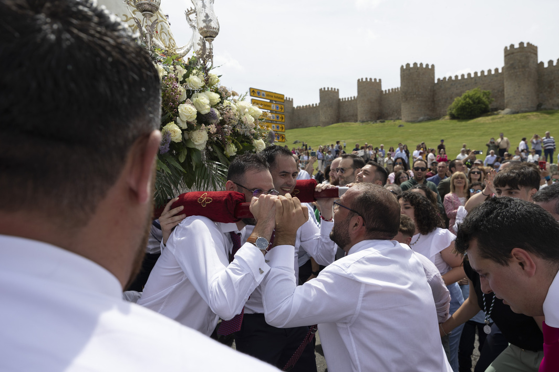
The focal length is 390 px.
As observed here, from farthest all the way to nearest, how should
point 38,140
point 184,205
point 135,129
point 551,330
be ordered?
1. point 184,205
2. point 551,330
3. point 135,129
4. point 38,140

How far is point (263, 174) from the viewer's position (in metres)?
3.22

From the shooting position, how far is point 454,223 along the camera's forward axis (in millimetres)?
6893

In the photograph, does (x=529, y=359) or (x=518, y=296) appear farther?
(x=529, y=359)

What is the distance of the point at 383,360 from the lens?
7.59 ft

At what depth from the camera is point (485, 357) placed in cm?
357

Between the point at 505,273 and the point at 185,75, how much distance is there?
2.99m

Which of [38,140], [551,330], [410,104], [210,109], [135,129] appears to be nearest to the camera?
[38,140]

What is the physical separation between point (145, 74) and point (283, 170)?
3477mm

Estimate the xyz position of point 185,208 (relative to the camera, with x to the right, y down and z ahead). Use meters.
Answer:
(-0.68, 0.16, 2.82)

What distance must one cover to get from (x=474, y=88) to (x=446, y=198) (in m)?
49.0

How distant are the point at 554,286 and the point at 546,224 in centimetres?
36

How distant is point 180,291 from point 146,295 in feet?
0.80

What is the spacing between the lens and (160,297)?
8.96 feet

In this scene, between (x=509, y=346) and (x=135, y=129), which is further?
(x=509, y=346)

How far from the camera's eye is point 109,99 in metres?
0.76

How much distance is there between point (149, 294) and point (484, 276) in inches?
88.9

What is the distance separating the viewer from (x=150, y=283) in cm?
276

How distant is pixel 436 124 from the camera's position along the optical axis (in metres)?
45.9

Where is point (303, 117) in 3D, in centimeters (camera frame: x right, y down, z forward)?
(437, -1236, 6971)

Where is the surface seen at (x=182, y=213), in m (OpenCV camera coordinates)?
(-0.70, 0.20, 2.82)

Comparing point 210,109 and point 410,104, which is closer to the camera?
point 210,109

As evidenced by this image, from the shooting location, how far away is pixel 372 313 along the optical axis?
92.4 inches
